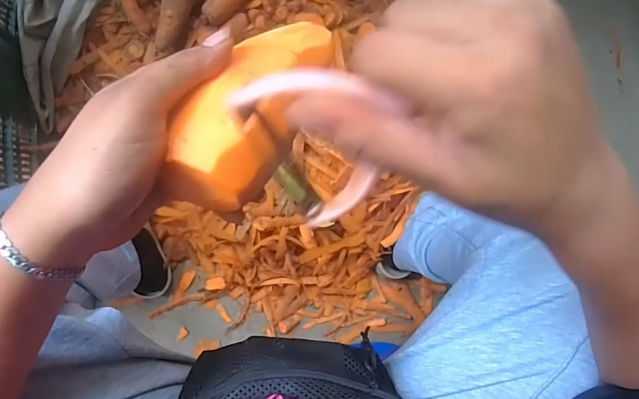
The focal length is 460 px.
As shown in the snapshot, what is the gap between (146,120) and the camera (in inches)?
6.47

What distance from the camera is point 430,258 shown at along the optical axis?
1.970 ft

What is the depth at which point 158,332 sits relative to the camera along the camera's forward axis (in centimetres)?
69.0

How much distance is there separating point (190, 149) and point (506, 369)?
0.972 ft

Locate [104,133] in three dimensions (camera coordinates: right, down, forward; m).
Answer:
(-0.079, -0.027, 0.157)

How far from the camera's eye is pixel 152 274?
2.072 ft

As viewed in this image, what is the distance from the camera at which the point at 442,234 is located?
22.16 inches

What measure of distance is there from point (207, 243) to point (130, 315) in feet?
0.59

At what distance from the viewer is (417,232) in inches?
24.47

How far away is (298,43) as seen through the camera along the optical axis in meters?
0.22

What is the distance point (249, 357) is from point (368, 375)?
9.3cm

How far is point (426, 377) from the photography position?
371mm

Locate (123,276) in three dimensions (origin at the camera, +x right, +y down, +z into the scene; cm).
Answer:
(-23.6, 9.0, 50.8)

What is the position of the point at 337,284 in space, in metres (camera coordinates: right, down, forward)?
(0.030, 0.135, 0.722)

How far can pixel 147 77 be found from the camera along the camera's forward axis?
168 mm
